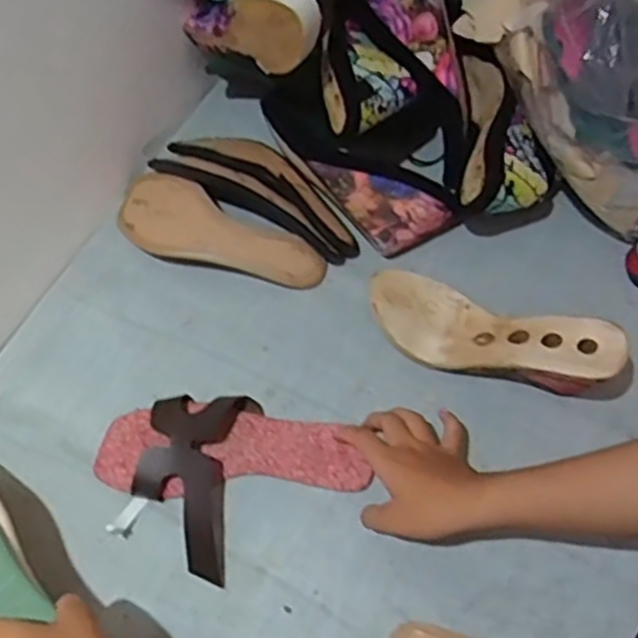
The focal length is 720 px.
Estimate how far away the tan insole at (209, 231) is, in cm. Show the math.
Edges: (121, 204), (326, 272)
True size ≈ 21.9 cm
Apparent size = √((326 - 121)² + (272 - 204)²) = 216 px
Depth = focal length · true size / apparent size = 720 · 21.9 / 216 = 73.0 cm
